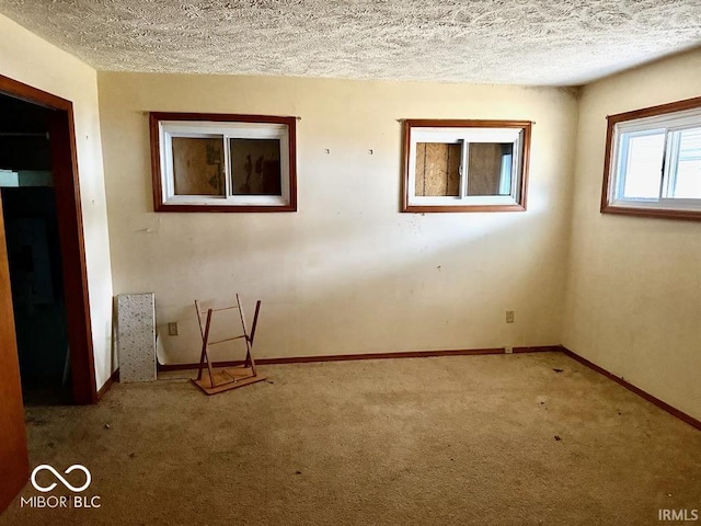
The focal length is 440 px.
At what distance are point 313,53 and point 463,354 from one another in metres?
2.68

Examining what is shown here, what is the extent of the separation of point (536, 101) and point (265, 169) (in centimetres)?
228

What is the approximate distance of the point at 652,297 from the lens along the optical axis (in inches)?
116

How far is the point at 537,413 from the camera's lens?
2816 millimetres

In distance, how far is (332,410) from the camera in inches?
113

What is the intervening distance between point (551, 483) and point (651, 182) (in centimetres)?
217

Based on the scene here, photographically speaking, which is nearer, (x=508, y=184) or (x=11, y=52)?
(x=11, y=52)

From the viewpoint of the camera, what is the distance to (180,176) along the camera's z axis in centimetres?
340

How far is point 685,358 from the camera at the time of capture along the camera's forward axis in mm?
2723

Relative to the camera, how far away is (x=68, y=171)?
2.71m

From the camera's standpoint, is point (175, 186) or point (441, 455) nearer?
point (441, 455)

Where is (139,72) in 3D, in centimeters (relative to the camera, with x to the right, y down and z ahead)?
(-152, -137, 316)

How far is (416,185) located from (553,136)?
1.21 m

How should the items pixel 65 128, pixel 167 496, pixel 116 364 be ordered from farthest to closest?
pixel 116 364 → pixel 65 128 → pixel 167 496

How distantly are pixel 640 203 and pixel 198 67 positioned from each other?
3227mm

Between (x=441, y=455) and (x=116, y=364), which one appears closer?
(x=441, y=455)

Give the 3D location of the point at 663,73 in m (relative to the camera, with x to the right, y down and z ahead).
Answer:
(2.00, -1.21, 2.81)

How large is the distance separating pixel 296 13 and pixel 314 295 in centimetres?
211

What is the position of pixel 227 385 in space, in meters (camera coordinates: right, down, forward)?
(-0.90, 0.89, 3.19)

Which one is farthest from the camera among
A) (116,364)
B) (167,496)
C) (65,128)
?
(116,364)

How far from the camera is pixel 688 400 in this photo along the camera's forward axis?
2695 millimetres

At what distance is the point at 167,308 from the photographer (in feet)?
11.3

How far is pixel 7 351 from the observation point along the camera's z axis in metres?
1.99
